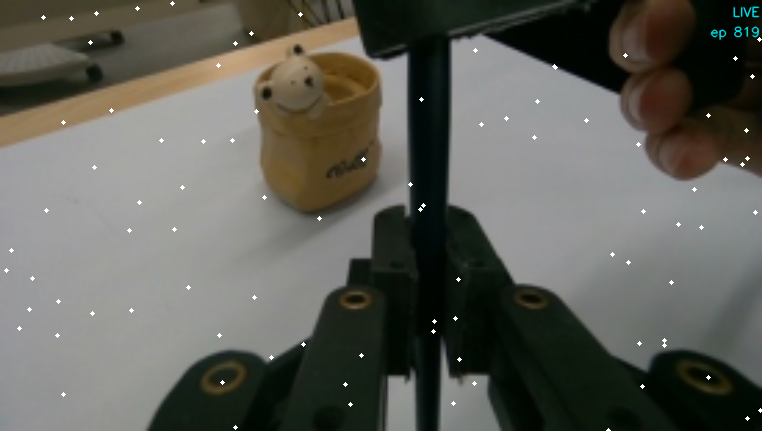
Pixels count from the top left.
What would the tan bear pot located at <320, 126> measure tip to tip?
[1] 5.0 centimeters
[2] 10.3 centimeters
2
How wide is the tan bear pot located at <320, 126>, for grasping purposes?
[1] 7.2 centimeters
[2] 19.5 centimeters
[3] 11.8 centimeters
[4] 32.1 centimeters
1
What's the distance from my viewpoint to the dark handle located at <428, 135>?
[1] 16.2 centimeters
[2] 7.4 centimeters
2
